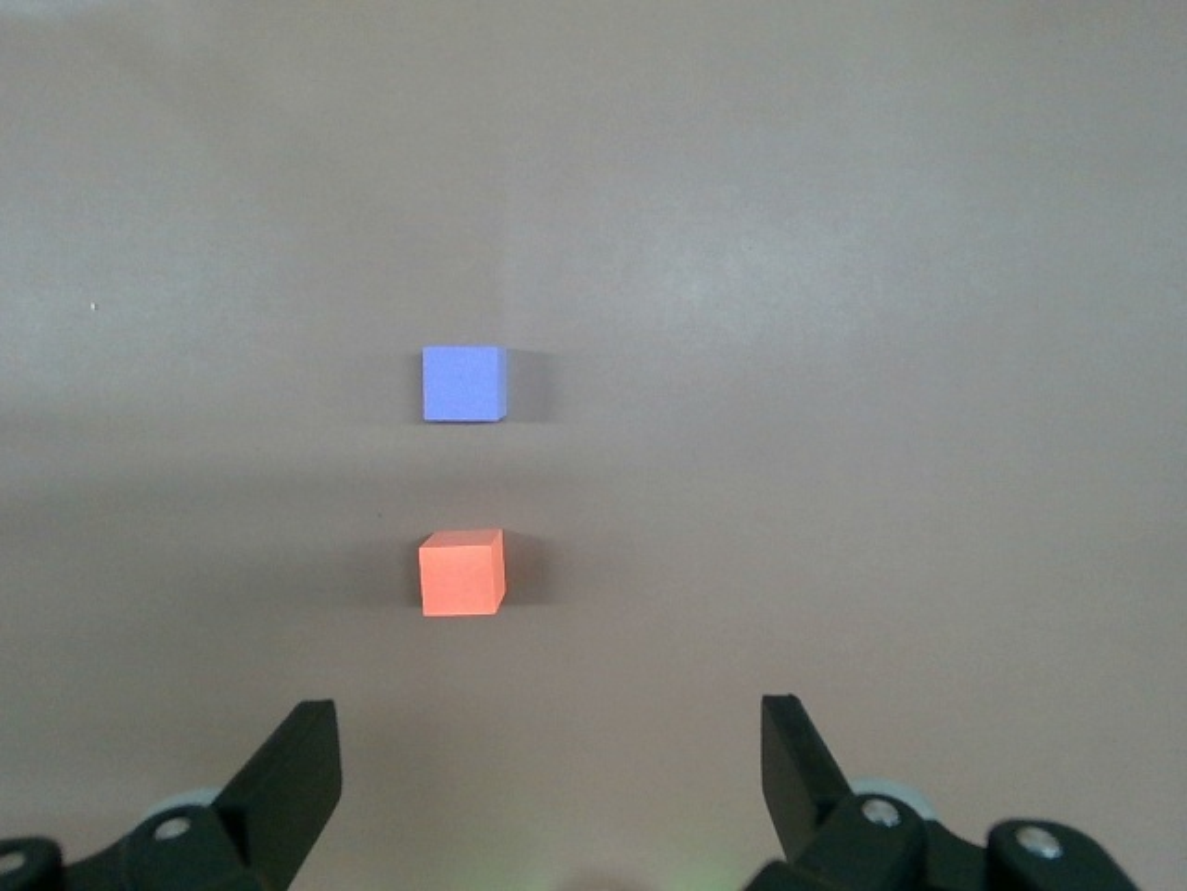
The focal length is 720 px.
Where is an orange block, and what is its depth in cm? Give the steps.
Position in the image: (464, 576)
Edge pixels: (422, 574), (503, 571)
Size in pixels = √((503 − 422)² + (574 − 571)²) = 81 px
True size ≈ 6.9 cm
Distance from the camera = focal length × true size / size in pixels = 720 × 6.9 / 81 = 61.3 cm
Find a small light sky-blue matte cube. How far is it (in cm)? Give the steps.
Position in the image: (464, 375)
Edge pixels: (423, 384), (505, 384)
Size in pixels = 505 − 423 = 82 px
True size ≈ 6.6 cm
Distance from the camera = focal length × true size / size in pixels = 720 × 6.6 / 82 = 58.0 cm
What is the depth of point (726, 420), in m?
0.642
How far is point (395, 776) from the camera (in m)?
0.695
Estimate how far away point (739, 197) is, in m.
0.616
